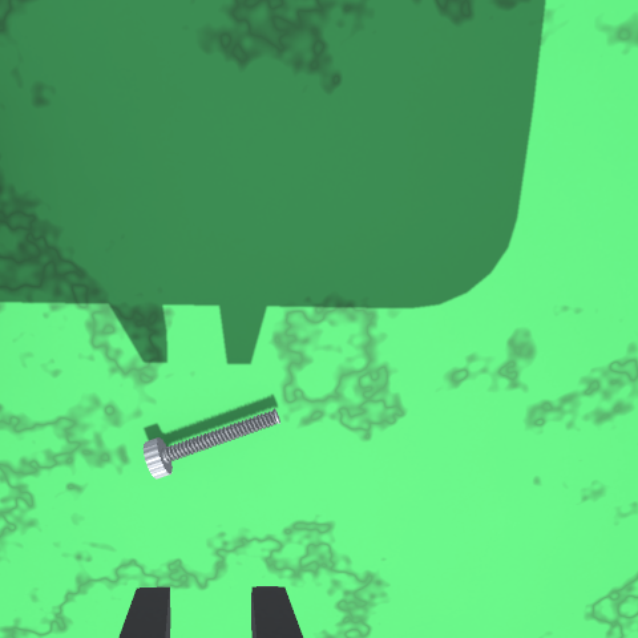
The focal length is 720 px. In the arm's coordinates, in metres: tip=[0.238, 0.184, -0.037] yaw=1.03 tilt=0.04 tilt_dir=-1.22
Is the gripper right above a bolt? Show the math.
Bolt: at (201, 443)
Where the gripper would land: (216, 443)
Gap right in the picture ~ -0.003 m
Gap up in the picture ~ 0.001 m
Picture right, in the arm's axes = (cos(yaw), sin(yaw)) = (cos(1.03), sin(1.03)) = (0.515, 0.857)
Picture up, in the arm's axes = (-sin(yaw), cos(yaw)) = (-0.857, 0.515)
Move = gap right * picture right + gap up * picture up = -0.003 * (0.515, 0.857) + 0.001 * (-0.857, 0.515) = (-0.002, -0.002) m
Target = tip + move = (0.238, 0.184) + (-0.002, -0.002) = (0.236, 0.182) m
Length of the move = sqrt((-0.002)**2 + (-0.002)**2) = 0.003 m
Lined up (within 0.02 m)? 0.003 < 0.02, so yes
